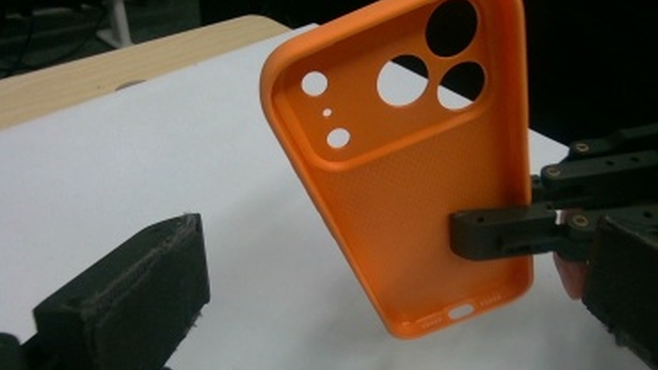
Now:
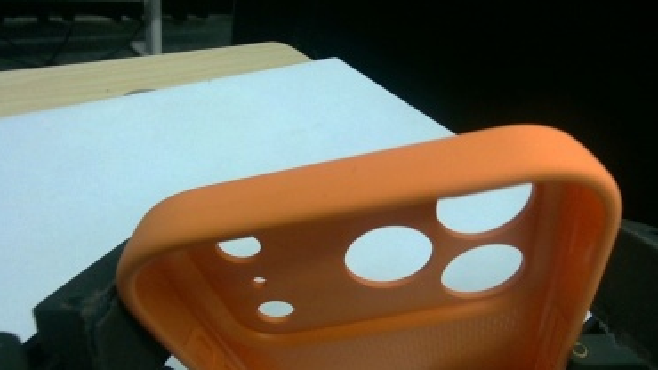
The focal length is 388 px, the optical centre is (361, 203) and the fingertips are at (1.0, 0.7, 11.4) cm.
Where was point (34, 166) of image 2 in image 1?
[52, 169]
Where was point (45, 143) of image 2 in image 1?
[55, 146]
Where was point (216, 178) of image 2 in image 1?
[221, 159]
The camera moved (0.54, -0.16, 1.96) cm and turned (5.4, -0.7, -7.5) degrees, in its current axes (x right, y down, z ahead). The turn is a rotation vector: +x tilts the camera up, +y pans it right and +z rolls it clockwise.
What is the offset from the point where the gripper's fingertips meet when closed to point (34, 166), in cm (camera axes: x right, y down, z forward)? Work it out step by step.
Match in image 1: (52, 169)
Lens distortion: small
Without the rotation = (52, 169) rotated by (-5.4, 0.7, 7.5) degrees = (67, 167)
Shift in x = 67 - 34 = 33 px
Pixels from centre = 67 - 361 = -294 px
Depth = (focal length · move right - pixels from centre · move ahead) / shift = (388 · 0.54 - (-294) · 1.96) / 33 = (209.52 - (-576.24)) / 33 = 785.76 / 33 = 23.8 cm
Right of the camera ≈ -20.3 cm
Down from the camera ≈ -2.3 cm
Offset = (right, down, depth) - fingertips = (-20.3, -2.3, 23.8) - (1.0, 0.7, 11.4) = (-21.3, -3.0, 12.4) cm
If I closed now, would that point be between the fingertips? no
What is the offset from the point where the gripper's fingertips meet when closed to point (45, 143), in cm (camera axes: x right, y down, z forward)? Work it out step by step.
Match in image 1: (55, 146)
Lens distortion: small
Without the rotation = (55, 146) rotated by (-5.4, 0.7, 7.5) degrees = (74, 145)
Shift in x = 74 - 45 = 29 px
Pixels from centre = 74 - 361 = -287 px
Depth = (focal length · move right - pixels from centre · move ahead) / shift = (388 · 0.54 - (-287) · 1.96) / 29 = (209.52 - (-562.52)) / 29 = 772.04 / 29 = 26.6 cm
Right of the camera ≈ -21.9 cm
Down from the camera ≈ -4.2 cm
Offset = (right, down, depth) - fingertips = (-21.9, -4.2, 26.6) - (1.0, 0.7, 11.4) = (-22.9, -4.9, 15.2) cm
If I closed now, would that point be between the fingertips? no
